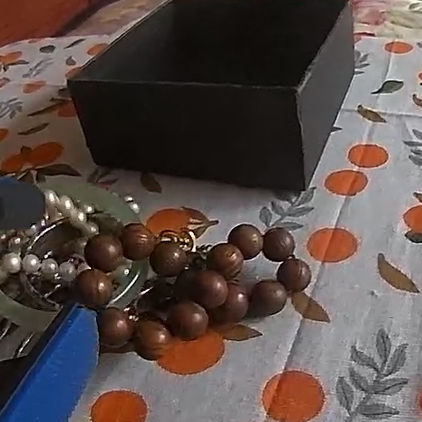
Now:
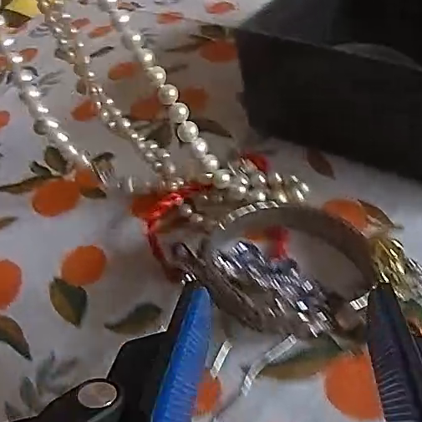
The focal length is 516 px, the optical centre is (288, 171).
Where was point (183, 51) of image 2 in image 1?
[44, 113]
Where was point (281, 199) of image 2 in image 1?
[114, 218]
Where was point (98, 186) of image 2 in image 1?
out of view
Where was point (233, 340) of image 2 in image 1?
hidden
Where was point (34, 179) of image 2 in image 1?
out of view
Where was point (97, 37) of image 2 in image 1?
out of view
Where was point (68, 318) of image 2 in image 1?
out of view
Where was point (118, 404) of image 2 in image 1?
on the gripper
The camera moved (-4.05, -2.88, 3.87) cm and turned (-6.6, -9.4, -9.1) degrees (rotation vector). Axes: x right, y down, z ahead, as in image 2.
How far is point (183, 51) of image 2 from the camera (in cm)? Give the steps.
Same point in image 1: (44, 113)
Lens distortion: too large to triangulate
Estimated depth ≈ 32.1 cm
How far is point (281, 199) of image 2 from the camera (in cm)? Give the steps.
Same point in image 1: (114, 218)
Lens distortion: too large to triangulate
Estimated depth ≈ 20.7 cm
